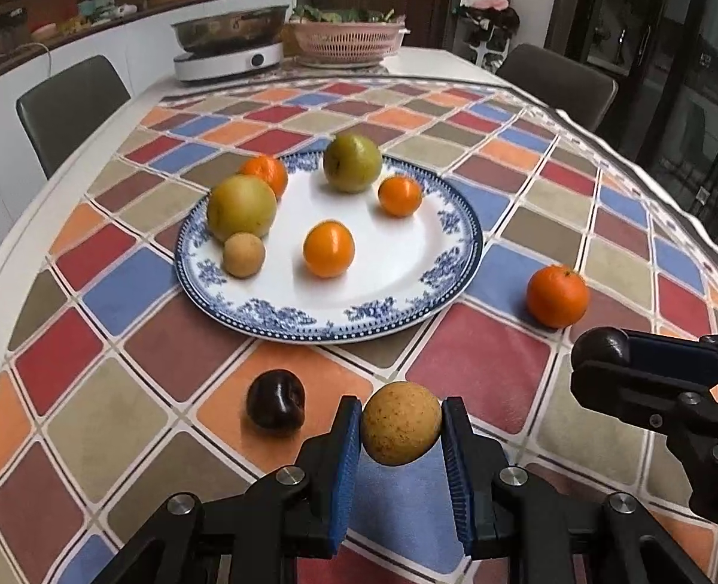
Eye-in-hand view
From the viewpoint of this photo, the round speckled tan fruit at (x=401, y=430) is 10.3 cm away.
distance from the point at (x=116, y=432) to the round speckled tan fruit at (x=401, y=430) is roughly 15.4 cm
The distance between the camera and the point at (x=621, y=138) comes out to 124.6 cm.
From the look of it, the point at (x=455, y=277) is 21.6 cm from the camera.
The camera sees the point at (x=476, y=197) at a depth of 31.0 cm.
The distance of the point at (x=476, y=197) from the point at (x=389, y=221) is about 9.5 cm.
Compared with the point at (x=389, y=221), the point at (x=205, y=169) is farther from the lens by 7.0 cm.
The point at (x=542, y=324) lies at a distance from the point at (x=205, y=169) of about 33.7 cm.
